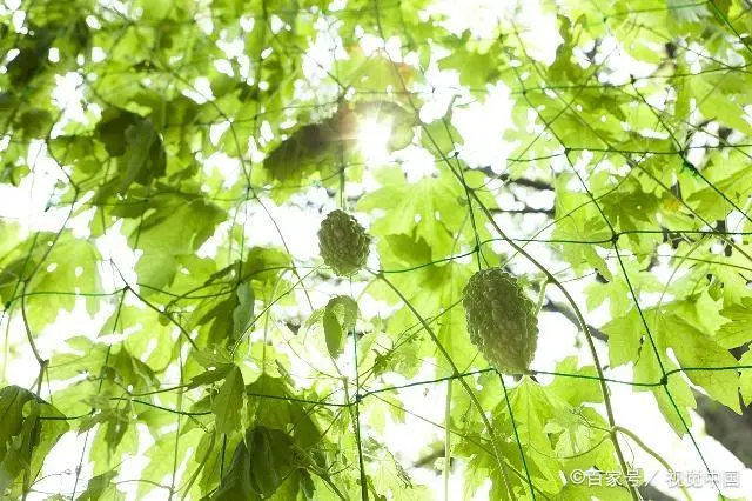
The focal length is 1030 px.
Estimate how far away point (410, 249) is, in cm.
129.0
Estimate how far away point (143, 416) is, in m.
1.27
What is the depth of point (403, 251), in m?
1.29
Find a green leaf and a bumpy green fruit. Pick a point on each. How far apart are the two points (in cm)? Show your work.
Green leaf: pixel (230, 402), depth ≈ 103.0 cm
Bumpy green fruit: pixel (501, 320), depth ≈ 102.7 cm
Gap across the image ≈ 28.1 cm
Depth gap = 103.0 - 102.7 = 0.3 cm
Total distance = √(gap across the image² + depth gap²) = √(28.1² + 0.3²) = 28.1 cm
